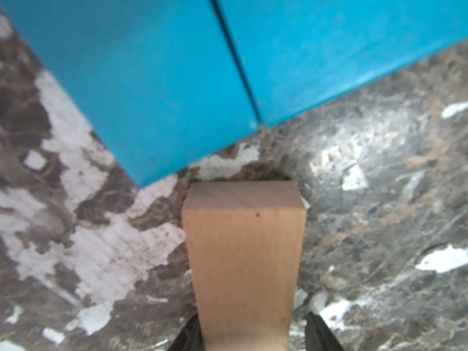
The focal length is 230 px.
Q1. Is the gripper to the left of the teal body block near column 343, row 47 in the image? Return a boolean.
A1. true

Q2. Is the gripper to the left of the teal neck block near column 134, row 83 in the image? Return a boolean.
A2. false

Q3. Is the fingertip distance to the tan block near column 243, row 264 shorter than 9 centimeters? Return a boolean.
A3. true

